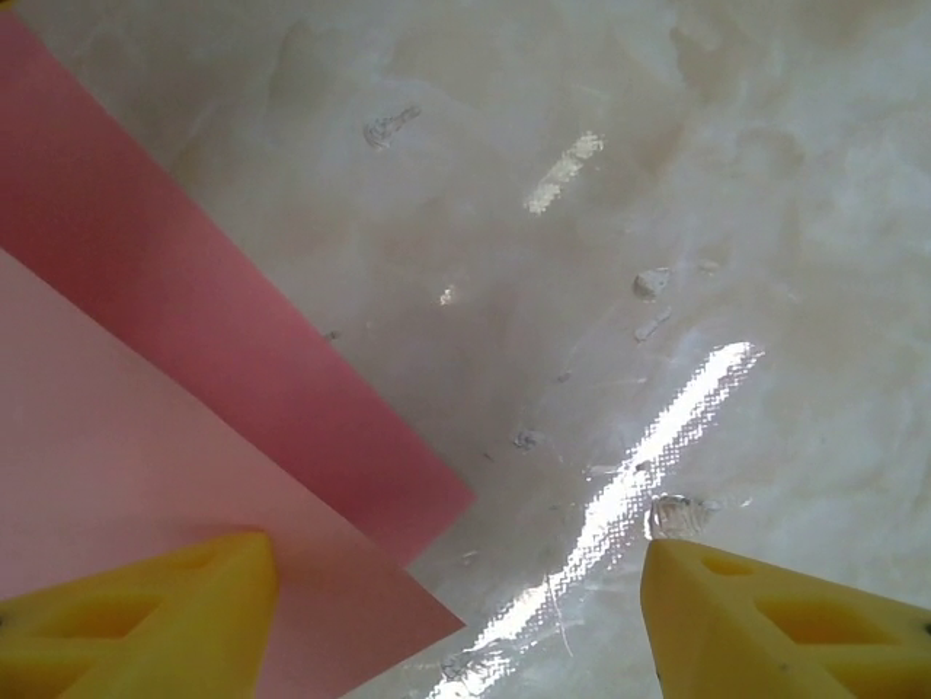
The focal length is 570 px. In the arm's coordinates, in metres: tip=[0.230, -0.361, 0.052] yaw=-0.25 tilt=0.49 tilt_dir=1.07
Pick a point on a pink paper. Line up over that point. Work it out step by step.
Pink paper: at (95, 219)
Going straight down, the gripper lands at: (437, 505)
Gap right in the picture ≈ -0.076 m
Gap up in the picture ≈ 0.064 m
Picture right, in the arm's axes = (cos(yaw), sin(yaw)) = (cos(-0.25), sin(-0.25)) = (0.969, -0.247)
Picture up, in the arm's axes = (-sin(yaw), cos(yaw)) = (0.247, 0.969)
Move = gap right * picture right + gap up * picture up = -0.076 * (0.969, -0.247) + 0.064 * (0.247, 0.969) = (-0.058, 0.081) m
Goal = tip + move = (0.230, -0.361) + (-0.058, 0.081) = (0.172, -0.280) m
Length of the move = sqrt((-0.058)^2 + 0.081^2) = 0.100 m
Lined up already (within 0.02 m)? 0.100 >= 0.02, so no
